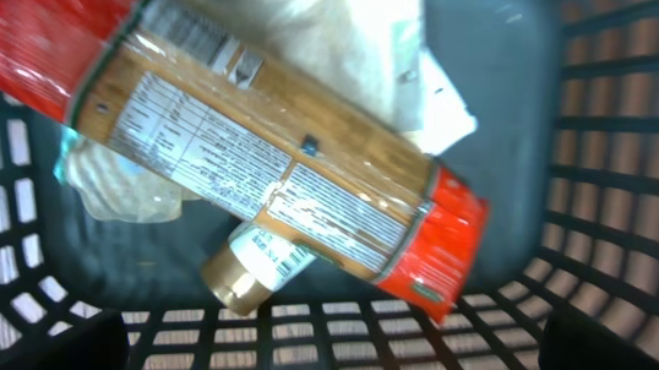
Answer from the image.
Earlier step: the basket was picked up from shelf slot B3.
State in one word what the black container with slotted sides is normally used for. Storage
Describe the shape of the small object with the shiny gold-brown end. Short cylinder
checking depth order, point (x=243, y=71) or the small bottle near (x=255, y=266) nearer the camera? Point (x=243, y=71) is nearer the lens.
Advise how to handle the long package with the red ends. Grip gently around its middle
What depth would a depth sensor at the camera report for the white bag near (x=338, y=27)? About 24.5 cm.
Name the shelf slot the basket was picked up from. Shelf slot B3
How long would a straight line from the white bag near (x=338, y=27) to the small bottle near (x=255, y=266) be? Approximately 15.4 cm.
